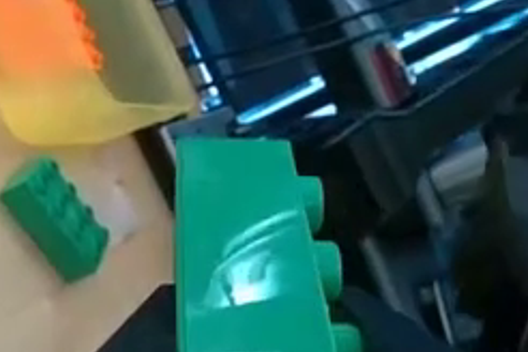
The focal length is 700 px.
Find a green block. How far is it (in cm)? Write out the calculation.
Location: (44, 204)
Edge pixels: (19, 172), (97, 267)
Apparent size = √((97 − 19)² + (267 − 172)²) = 123 px
Real size ≈ 6.5 cm
Distance = focal length × real size / apparent size = 700 × 6.5 / 123 = 37.0 cm
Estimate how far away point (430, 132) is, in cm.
48.4
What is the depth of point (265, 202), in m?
0.10
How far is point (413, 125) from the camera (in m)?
0.48
